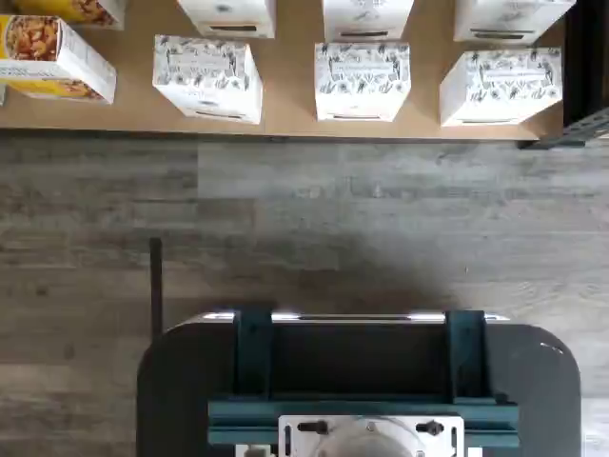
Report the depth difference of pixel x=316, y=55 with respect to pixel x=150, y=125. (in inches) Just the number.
-7.5
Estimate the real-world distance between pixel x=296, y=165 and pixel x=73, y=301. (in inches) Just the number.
17.9
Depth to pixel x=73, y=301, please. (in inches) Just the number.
39.6
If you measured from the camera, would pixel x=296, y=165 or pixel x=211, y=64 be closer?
pixel x=211, y=64
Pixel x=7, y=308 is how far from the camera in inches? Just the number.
39.6
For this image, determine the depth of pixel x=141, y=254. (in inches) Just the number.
39.5
